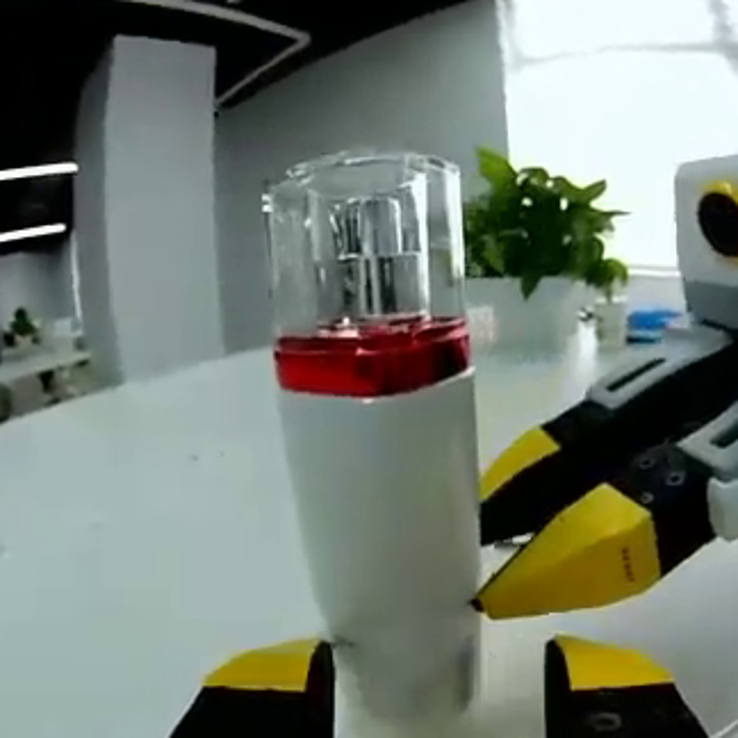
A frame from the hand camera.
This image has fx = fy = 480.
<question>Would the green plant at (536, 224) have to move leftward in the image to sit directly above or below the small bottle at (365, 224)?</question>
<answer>Yes.</answer>
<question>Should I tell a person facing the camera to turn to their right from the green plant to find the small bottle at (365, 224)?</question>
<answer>Yes.</answer>
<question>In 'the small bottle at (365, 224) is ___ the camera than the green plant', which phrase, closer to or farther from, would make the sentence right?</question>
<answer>Closer to.</answer>
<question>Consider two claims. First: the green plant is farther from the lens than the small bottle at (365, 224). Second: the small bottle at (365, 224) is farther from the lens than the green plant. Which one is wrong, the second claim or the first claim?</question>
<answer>The second claim.</answer>
